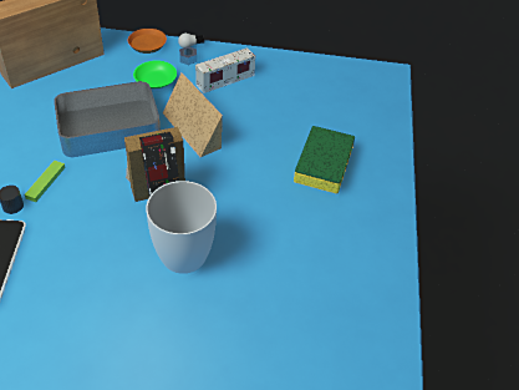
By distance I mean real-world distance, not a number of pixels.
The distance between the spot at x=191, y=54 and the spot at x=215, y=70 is 11.6 cm.
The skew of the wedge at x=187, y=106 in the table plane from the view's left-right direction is 56 deg.
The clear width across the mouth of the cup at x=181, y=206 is 8.6 cm.
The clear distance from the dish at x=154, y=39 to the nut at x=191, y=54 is 3.8 cm.
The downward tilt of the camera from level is 48 deg.
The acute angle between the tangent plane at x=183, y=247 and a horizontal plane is 87 deg.
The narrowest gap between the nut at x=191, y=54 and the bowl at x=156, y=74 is 3.1 cm.
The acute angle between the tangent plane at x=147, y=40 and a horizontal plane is 1 deg.
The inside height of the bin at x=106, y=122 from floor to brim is 3.9 cm.
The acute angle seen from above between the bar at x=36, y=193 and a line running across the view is 69 deg.
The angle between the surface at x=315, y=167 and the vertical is 89 deg.
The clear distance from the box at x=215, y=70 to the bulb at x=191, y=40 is 9.5 cm.
